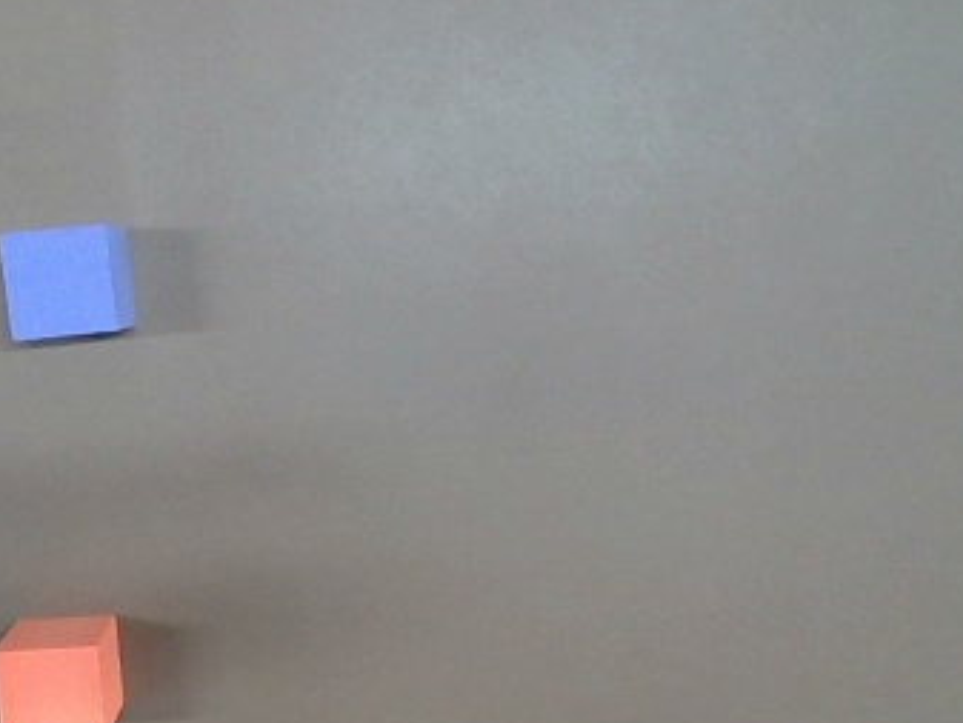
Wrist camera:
Query: So how far away from us is the small light sky-blue matte cube near (67, 278) in this picture?
Result: 61.6 cm
Query: Would the small light sky-blue matte cube near (67, 278) go between two walls 3 cm apart? Yes or no?
Result: No
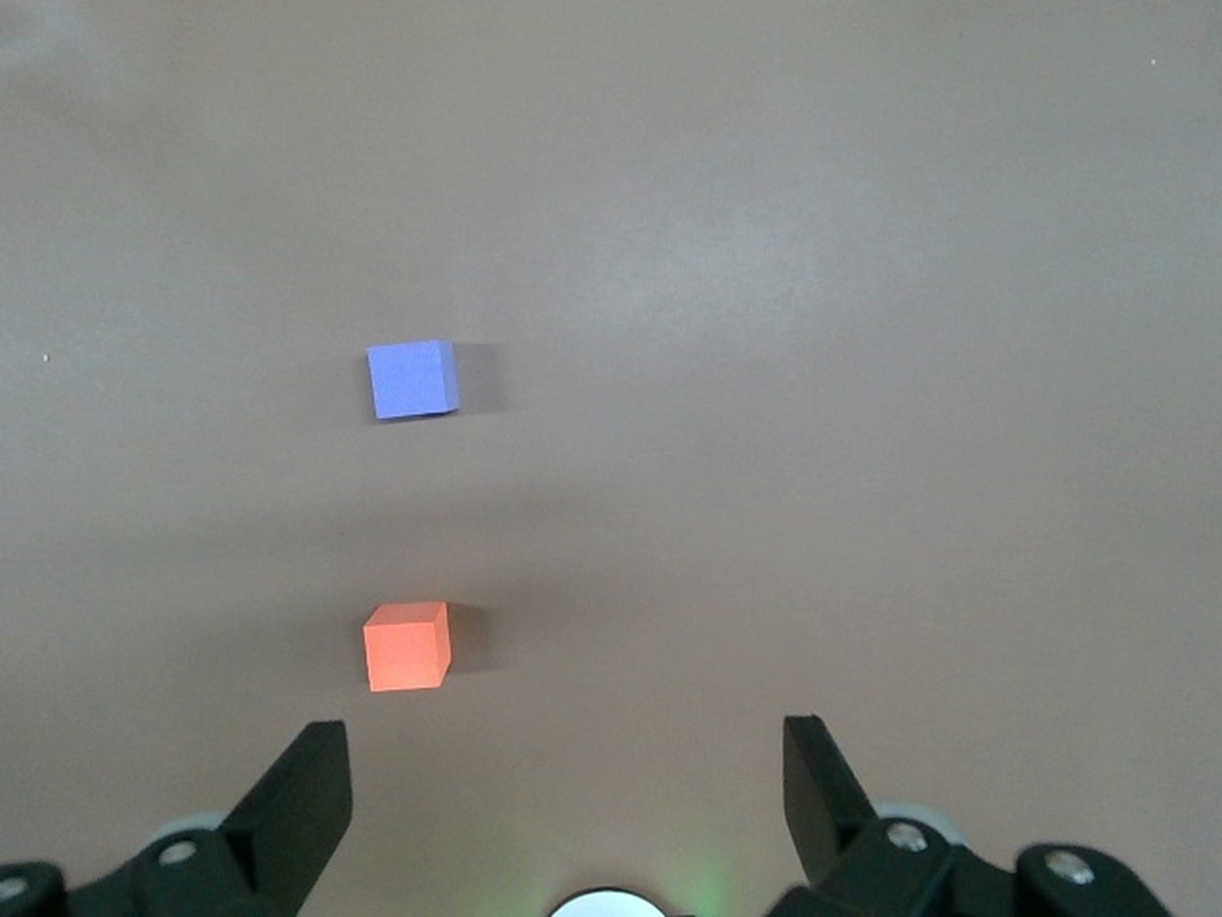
Query: So how far away from us is the small light sky-blue matte cube near (413, 373) in this picture?
Result: 61.6 cm
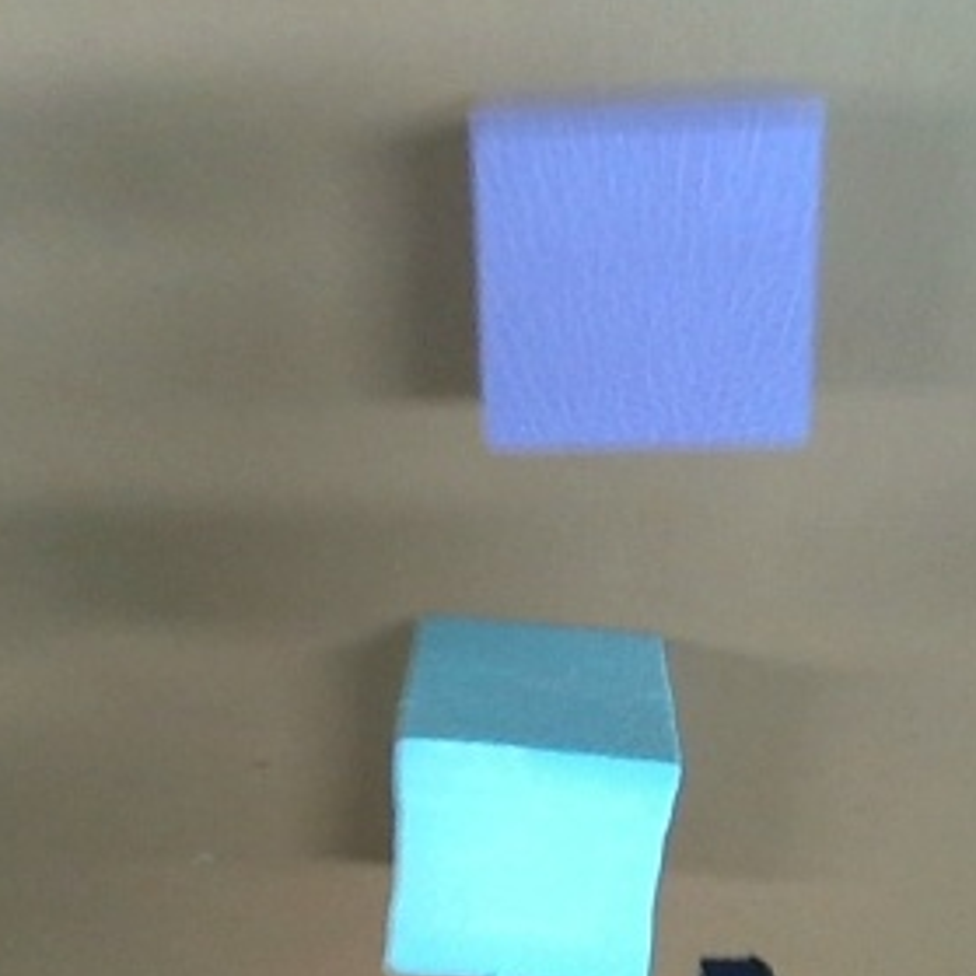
Query: So how far away from us is the blue block near (641, 225) in this picture?
Result: 22.7 cm
